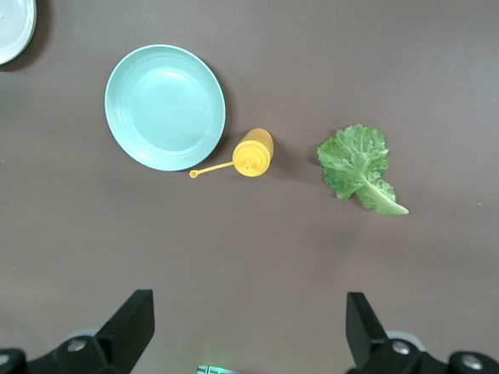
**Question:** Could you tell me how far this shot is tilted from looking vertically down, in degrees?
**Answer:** 18 deg

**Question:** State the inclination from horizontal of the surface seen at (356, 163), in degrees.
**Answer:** 7 deg

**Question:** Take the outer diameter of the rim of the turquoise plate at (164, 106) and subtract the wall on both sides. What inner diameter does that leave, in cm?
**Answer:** 18.6cm

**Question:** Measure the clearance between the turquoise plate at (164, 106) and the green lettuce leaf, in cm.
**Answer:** 15.6cm

